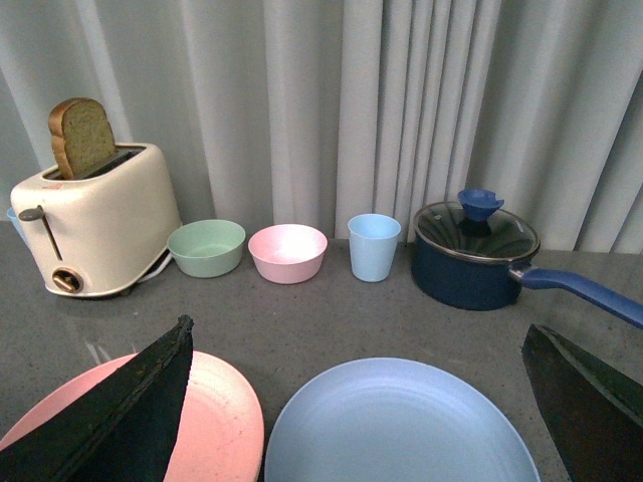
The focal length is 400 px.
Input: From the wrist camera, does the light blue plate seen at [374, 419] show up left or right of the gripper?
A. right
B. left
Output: A.
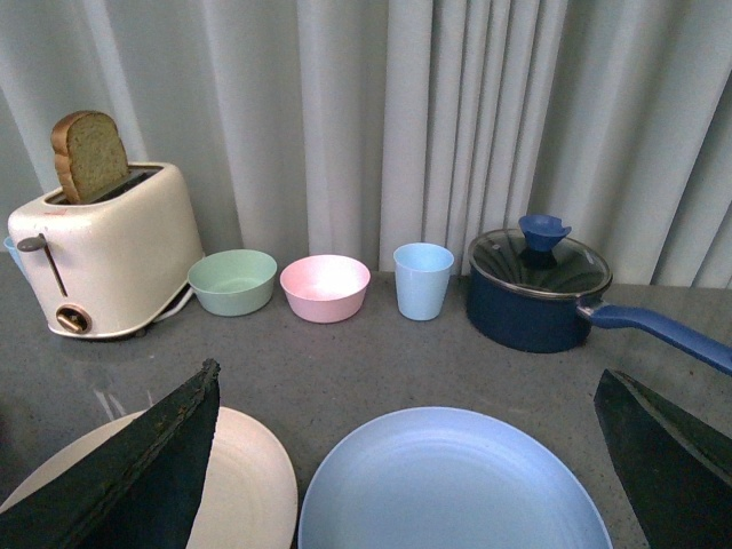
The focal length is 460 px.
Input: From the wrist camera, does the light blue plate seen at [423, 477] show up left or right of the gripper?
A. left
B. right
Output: B.
